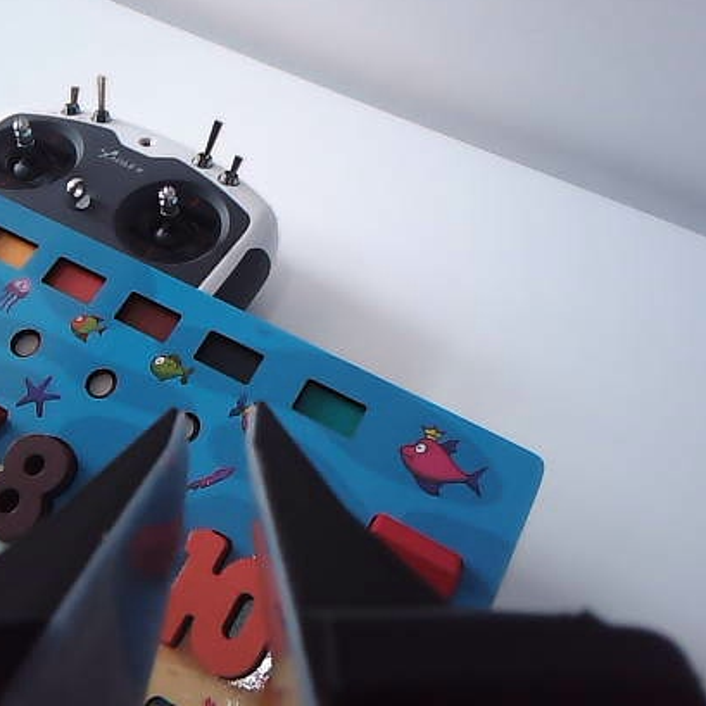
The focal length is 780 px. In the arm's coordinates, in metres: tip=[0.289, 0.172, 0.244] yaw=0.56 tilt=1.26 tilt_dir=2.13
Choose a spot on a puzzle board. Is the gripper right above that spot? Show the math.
Puzzle board: pixel (461, 485)
Going straight down, the gripper lands: below the image
Offset right in the image ≈ 0.089 m
Offset up in the image ≈ 0.076 m
Image right, in the arm's axes = (cos(yaw), sin(yaw)) = (cos(0.56), sin(0.56)) = (0.847, 0.531)
Image up, in the arm's axes = (-sin(yaw), cos(yaw)) = (-0.531, 0.847)
Move = offset right × image right + offset up × image up = 0.089 × (0.847, 0.531) + 0.076 × (-0.531, 0.847) = (0.035, 0.112) m
Goal = tip + move = (0.289, 0.172) + (0.035, 0.112) = (0.324, 0.284) m
Length of the move = √(0.035² + 0.112²) = 0.117 m
Lined up (within 0.02 m)? 0.117 ≥ 0.02, so no
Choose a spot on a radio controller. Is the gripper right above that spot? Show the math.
Radio controller: pixel (119, 199)
Going straight down, the gripper lands: below the image
Offset right in the image ≈ -0.055 m
Offset up in the image ≈ 0.221 m
Image right, in the arm's axes = (cos(yaw), sin(yaw)) = (cos(0.56), sin(0.56)) = (0.847, 0.531)
Image up, in the arm's axes = (-sin(yaw), cos(yaw)) = (-0.531, 0.847)
Move = offset right × image right + offset up × image up = -0.055 × (0.847, 0.531) + 0.221 × (-0.531, 0.847) = (-0.164, 0.158) m
Goal = tip + move = (0.289, 0.172) + (-0.164, 0.158) = (0.125, 0.330) m
Length of the move = √((-0.164)² + 0.158²) = 0.228 m
Lined up (within 0.02 m)? 0.228 ≥ 0.02, so no
